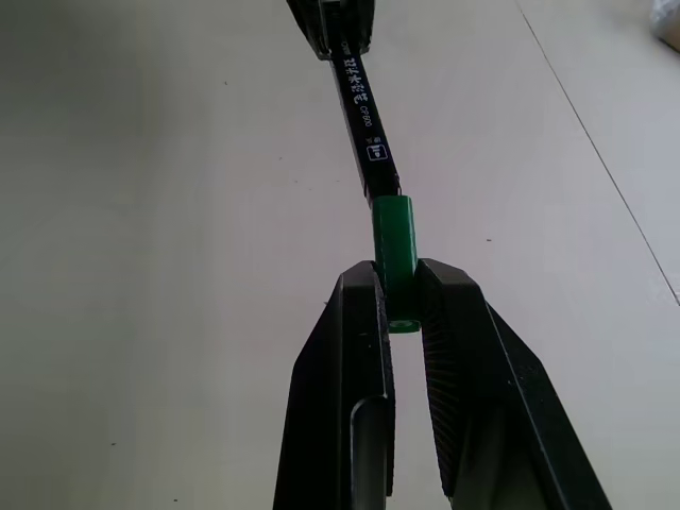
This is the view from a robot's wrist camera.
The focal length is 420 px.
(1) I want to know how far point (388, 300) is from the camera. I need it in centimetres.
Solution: about 9.6 centimetres
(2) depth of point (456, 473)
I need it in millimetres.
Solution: about 67 millimetres
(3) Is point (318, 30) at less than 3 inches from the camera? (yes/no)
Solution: no
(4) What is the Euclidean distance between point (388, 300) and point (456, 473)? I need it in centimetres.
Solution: about 3.9 centimetres
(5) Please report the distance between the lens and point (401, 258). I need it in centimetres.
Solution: about 9.8 centimetres
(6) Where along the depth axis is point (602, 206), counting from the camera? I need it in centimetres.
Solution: about 24.5 centimetres
